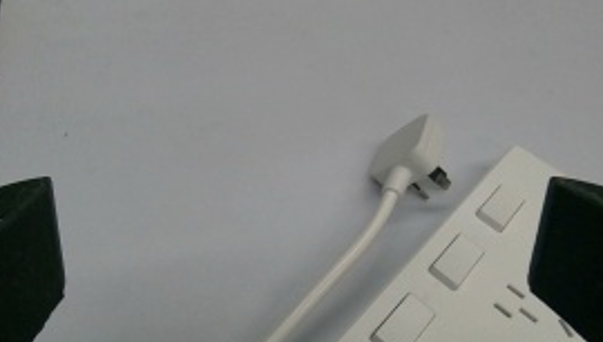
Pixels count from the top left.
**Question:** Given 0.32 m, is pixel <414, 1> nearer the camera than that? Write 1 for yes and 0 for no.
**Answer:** 0

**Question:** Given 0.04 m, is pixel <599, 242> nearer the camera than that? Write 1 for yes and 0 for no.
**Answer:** 0

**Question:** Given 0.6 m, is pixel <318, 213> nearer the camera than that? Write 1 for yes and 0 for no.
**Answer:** 1

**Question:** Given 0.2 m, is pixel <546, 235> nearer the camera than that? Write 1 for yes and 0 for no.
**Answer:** 1

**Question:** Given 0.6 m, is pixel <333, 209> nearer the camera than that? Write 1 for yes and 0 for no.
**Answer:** 1

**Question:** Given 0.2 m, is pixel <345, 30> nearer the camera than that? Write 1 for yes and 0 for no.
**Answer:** 0

